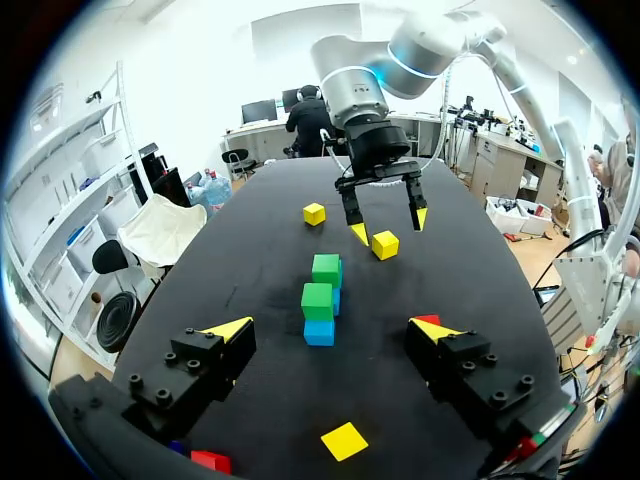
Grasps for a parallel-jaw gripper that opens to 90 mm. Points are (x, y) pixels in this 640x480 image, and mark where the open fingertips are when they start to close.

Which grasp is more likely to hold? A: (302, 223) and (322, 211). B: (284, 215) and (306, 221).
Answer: A

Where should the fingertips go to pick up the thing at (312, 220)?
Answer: [[298, 217], [324, 224]]

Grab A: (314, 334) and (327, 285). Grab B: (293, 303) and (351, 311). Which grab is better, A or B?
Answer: B

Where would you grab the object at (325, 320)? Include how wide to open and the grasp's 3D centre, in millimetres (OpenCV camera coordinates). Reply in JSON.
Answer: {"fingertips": [[296, 316], [343, 317]], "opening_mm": 54, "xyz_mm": [-11, 81, 228]}

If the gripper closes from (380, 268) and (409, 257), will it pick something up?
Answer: No

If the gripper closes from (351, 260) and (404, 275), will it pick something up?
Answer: No

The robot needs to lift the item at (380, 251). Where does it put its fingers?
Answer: [[361, 241], [410, 252]]

